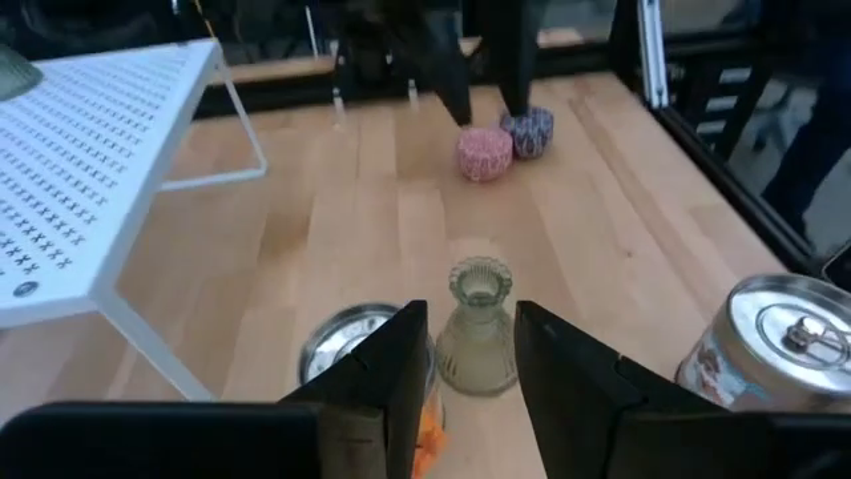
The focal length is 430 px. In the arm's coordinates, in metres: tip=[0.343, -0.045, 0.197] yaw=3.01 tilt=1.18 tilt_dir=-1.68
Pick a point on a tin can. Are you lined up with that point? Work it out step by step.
Tin can: pixel (766, 363)
Spot straight below the gripper: below the picture
Offset right in the picture ≈ 0.166 m
Offset up in the picture ≈ 0.059 m
Picture right, in the arm's axes = (cos(yaw), sin(yaw)) = (cos(3.01), sin(3.01)) = (-0.991, 0.131)
Picture up, in the arm's axes = (-sin(yaw), cos(yaw)) = (-0.131, -0.991)
Move = offset right · picture right + offset up · picture up = 0.166 · (-0.991, 0.131) + 0.059 · (-0.131, -0.991) = (-0.172, -0.037) m
Target = tip + move = (0.343, -0.045) + (-0.172, -0.037) = (0.171, -0.082) m
Distance to move = √((-0.172)² + (-0.037)²) = 0.176 m
Lined up (within 0.02 m)? 0.176 ≥ 0.02, so no
